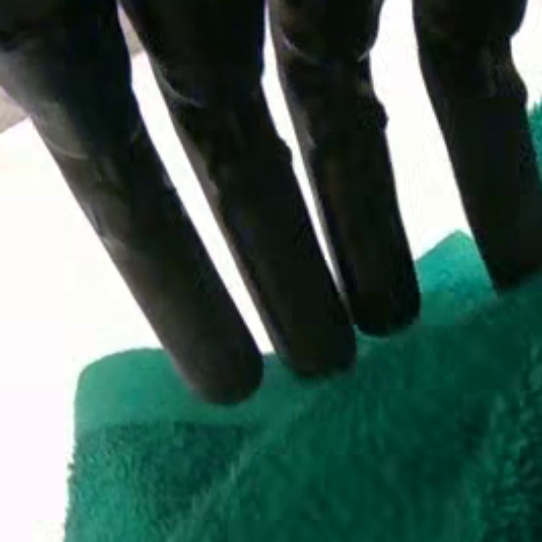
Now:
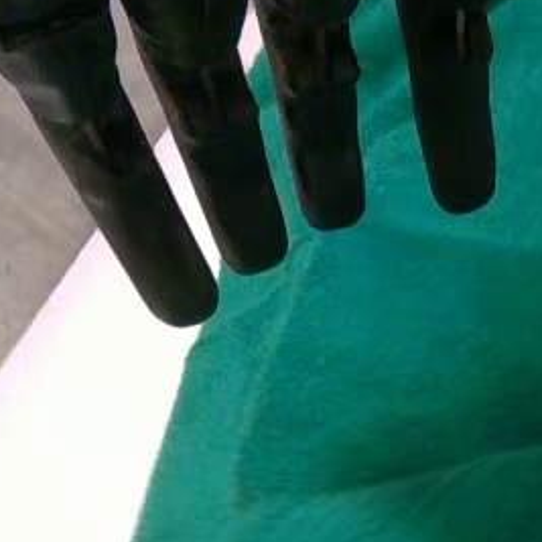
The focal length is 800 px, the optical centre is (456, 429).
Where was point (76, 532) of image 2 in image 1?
[17, 340]
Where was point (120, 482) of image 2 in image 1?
[97, 302]
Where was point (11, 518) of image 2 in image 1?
out of view
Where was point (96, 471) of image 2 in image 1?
[68, 282]
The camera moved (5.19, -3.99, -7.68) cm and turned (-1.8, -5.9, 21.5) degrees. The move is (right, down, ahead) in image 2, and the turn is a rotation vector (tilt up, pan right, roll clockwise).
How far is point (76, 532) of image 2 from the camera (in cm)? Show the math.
Match in image 1: (17, 340)
Lens distortion: small
With the camera's turn undone = (17, 340) rotated by (1.8, 5.9, -21.5) degrees = (110, 465)
Shift in y = 465 - 532 = -67 px
Pixels from centre = 465 - 429 = 36 px
Depth = (focal length × move down - pixels from centre × move ahead) / shift = (800 × (-3.99) - 36 × (-7.68)) / (-67) = (-3192 - (-276.48)) / (-67) = -2915.52 / (-67) = 43.5 cm
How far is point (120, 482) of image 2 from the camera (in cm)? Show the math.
Match in image 1: (97, 302)
Lens distortion: small
With the camera's turn undone = (97, 302) rotated by (1.8, 5.9, -21.5) degrees = (165, 403)
Shift in y = 403 - 482 = -79 px
Pixels from centre = 403 - 429 = -26 px
Depth = (focal length × move down - pixels from centre × move ahead) / shift = (800 × (-3.99) - (-26) × (-7.68)) / (-79) = (-3192 - 199.68) / (-79) = -3391.68 / (-79) = 42.9 cm
